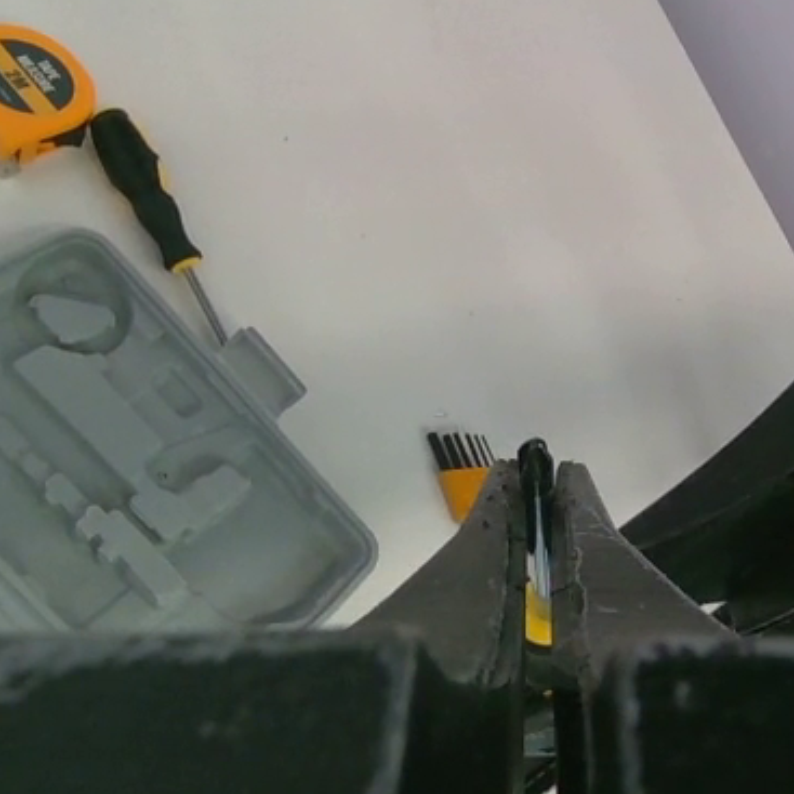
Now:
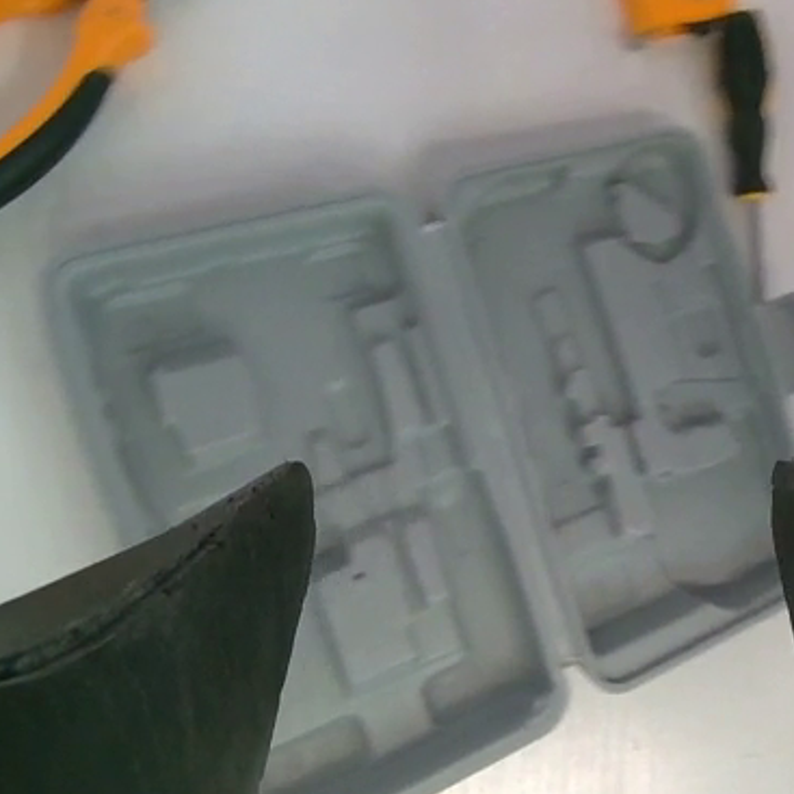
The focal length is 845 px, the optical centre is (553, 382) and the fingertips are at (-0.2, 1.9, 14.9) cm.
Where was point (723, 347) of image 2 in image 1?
[205, 401]
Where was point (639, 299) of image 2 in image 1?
[93, 391]
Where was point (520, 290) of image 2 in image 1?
out of view
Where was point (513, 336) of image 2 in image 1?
out of view
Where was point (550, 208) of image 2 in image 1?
out of view
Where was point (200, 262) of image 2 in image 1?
out of view
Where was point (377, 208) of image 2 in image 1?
out of view
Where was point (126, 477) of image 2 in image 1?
out of view
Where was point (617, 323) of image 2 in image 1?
[76, 419]
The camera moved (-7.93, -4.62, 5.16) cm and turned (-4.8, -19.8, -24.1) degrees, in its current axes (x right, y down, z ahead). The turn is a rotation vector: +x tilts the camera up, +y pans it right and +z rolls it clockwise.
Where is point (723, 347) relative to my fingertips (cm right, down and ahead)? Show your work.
In image 1: (205, 401)
Lens distortion: small
Corrected for the turn = (205, 401) rotated by (4.8, 19.8, 24.1) degrees = (541, 257)
Parallax in x = 541 - 723 = -182 px
Pixels from centre = 541 - 553 = -12 px
Depth = (focal length * move right - pixels from centre * move ahead) / parallax = (845 * (-7.93) - (-12) * 5.16) / (-182) = (-6700.85 - (-61.92)) / (-182) = -6638.93 / (-182) = 36.5 cm
Right of the camera = (x - centre x) * depth / focal length = (723 - 553) * 36.5 / 845 = 7.3 cm
Down from the camera = (y - centre y) * depth / focal length = (347 - 382) * 36.5 / 845 = -1.5 cm
Offset = (right, down, depth) - fingertips = (7.3, -1.5, 36.5) - (-0.2, 1.9, 14.9) = (7.5, -3.4, 21.6) cm
Between the fingers? no
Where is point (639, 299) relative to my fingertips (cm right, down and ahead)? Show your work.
In image 1: (93, 391)
Lens distortion: small
Corrected for the turn = (93, 391) rotated by (4.8, 19.8, 24.1) degrees = (458, 211)
Parallax in x = 458 - 639 = -181 px
Pixels from centre = 458 - 553 = -95 px
Depth = (focal length * move right - pixels from centre * move ahead) / parallax = (845 * (-7.93) - (-95) * 5.16) / (-181) = (-6700.85 - (-490.2)) / (-181) = -6210.65 / (-181) = 34.3 cm
Right of the camera = (x - centre x) * depth / focal length = (639 - 553) * 34.3 / 845 = 3.5 cm
Down from the camera = (y - centre y) * depth / focal length = (299 - 382) * 34.3 / 845 = -3.4 cm
Offset = (right, down, depth) - fingertips = (3.5, -3.4, 34.3) - (-0.2, 1.9, 14.9) = (3.7, -5.3, 19.4) cm
Between the fingers? no
